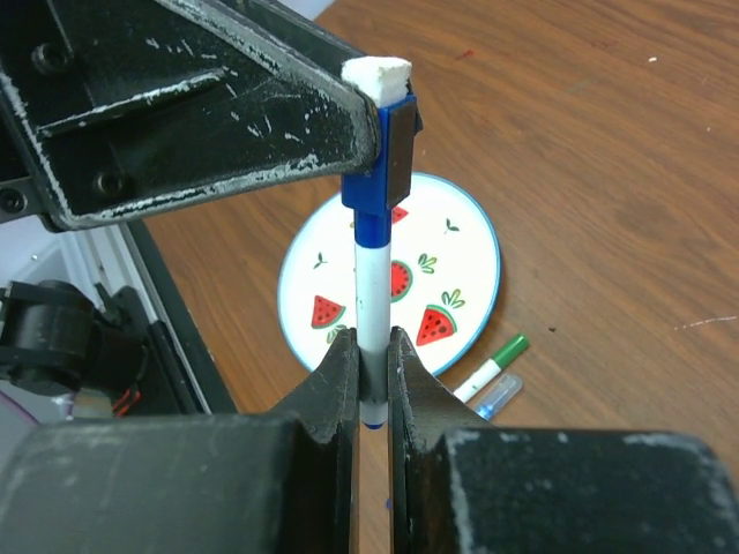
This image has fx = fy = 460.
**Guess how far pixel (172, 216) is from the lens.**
roughly 22.2 inches

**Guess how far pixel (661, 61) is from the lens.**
roughly 15.6 inches

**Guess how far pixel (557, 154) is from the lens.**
roughly 15.8 inches

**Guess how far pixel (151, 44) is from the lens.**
roughly 3.8 inches

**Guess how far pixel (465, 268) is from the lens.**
roughly 15.0 inches

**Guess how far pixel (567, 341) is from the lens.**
roughly 13.4 inches

